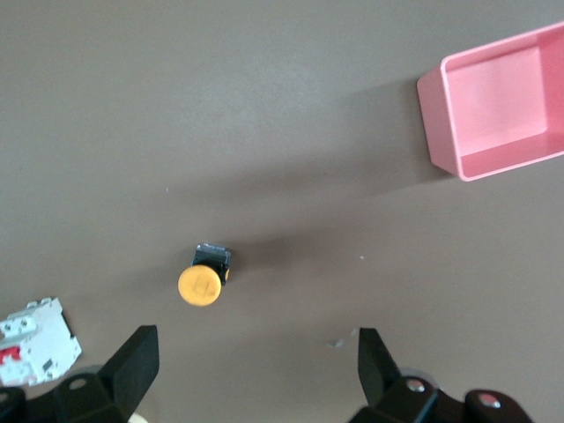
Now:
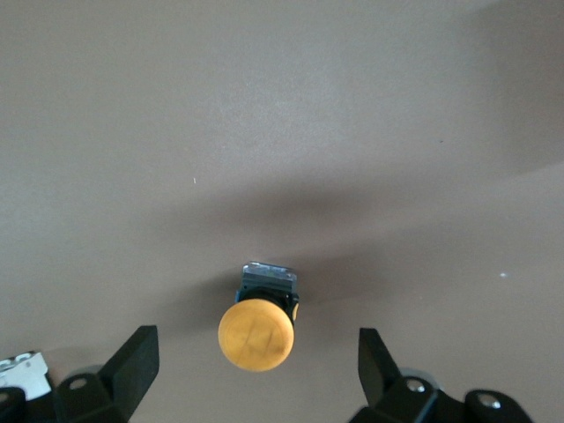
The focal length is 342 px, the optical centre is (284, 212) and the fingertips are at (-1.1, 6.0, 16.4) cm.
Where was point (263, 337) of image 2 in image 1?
[203, 287]
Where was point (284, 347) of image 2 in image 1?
[214, 292]
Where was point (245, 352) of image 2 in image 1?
[193, 294]
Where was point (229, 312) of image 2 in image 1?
[184, 272]
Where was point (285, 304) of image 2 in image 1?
[219, 270]
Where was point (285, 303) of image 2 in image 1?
[220, 269]
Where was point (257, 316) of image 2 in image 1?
[200, 275]
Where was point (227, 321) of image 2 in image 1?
[183, 277]
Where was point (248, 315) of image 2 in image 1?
[195, 274]
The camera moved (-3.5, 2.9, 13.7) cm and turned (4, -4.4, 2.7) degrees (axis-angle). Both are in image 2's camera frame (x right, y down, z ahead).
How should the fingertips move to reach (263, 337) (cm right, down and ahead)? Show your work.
Match in image 1: (203, 287)
Lens distortion: small
With the camera's turn undone = (203, 287) rotated by (-4, 4.4, -2.7) degrees = (233, 314)
Parallax in x = 233 − 263 = -30 px
Pixels from centre = 233 − 284 = -51 px
Depth = (focal length × move right − pixels from centre × move ahead) / parallax = (342 × (-3.5) − (-51) × 13.7) / (-30) = (-1197 − (-698.7)) / (-30) = -498.3 / (-30) = 16.6 cm
Right of the camera = (x − centre x) × depth / focal length = (263 − 284) × 16.6 / 342 = -1.0 cm
Down from the camera = (y − centre y) × depth / focal length = (337 − 212) × 16.6 / 342 = 6.1 cm
From the fingertips = (right, down, depth) − fingertips = (-1.0, 6.1, 16.6) − (-1.1, 6.0, 16.4) = (0.1, 0.1, 0.2) cm
If I closed now, would that point be between the fingertips? yes
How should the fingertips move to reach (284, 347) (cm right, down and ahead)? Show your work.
Match in image 1: (214, 292)
Lens distortion: small
With the camera's turn undone = (214, 292) rotated by (-4, 4.4, -2.7) degrees = (244, 319)
Parallax in x = 244 − 284 = -40 px
Pixels from centre = 244 − 284 = -40 px
Depth = (focal length × move right − pixels from centre × move ahead) / parallax = (342 × (-3.5) − (-40) × 13.7) / (-40) = (-1197 − (-548)) / (-40) = -649 / (-40) = 16.2 cm
Right of the camera = (x − centre x) × depth / focal length = (284 − 284) × 16.2 / 342 = 0.0 cm
Down from the camera = (y − centre y) × depth / focal length = (347 − 212) × 16.2 / 342 = 6.4 cm
From the fingertips = (right, down, depth) − fingertips = (0.0, 6.4, 16.2) − (-1.1, 6.0, 16.4) = (1.1, 0.4, -0.2) cm
If I closed now, would that point be between the fingertips? yes
